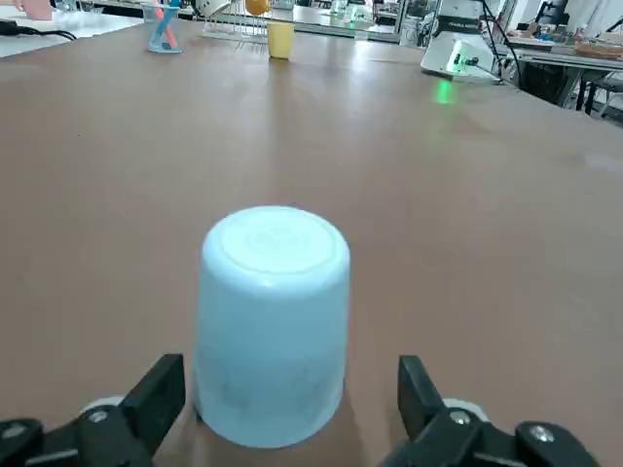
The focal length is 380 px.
* **Up/down (gripper camera) from the gripper's centerline to the blue cup at (274, 320):** Up.
* **the blue cup at (274, 320) distance from lens:** 13.0 cm.
* **hand lateral shift for the blue cup at (274, 320):** 0.5 cm to the left.
